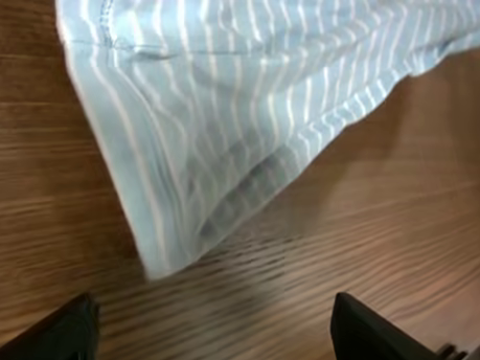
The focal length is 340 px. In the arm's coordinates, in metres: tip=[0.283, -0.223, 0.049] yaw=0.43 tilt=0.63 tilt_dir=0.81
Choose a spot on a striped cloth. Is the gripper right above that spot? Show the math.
Striped cloth: at (223, 84)
Spot straight below the gripper: (133, 238)
Offset right in the picture ≈ 0.043 m
Offset up in the picture ≈ 0.066 m
Picture right, in the arm's axes = (cos(yaw), sin(yaw)) = (cos(0.43), sin(0.43)) = (0.909, 0.417)
Picture up, in the arm's axes = (-sin(yaw), cos(yaw)) = (-0.417, 0.909)
Move = offset right * picture right + offset up * picture up = 0.043 * (0.909, 0.417) + 0.066 * (-0.417, 0.909) = (0.012, 0.078) m
Target = tip + move = (0.283, -0.223) + (0.012, 0.078) = (0.295, -0.145) m
Length of the move = sqrt(0.012^2 + 0.078^2) = 0.079 m
Lined up (within 0.02 m)? 0.079 >= 0.02, so no
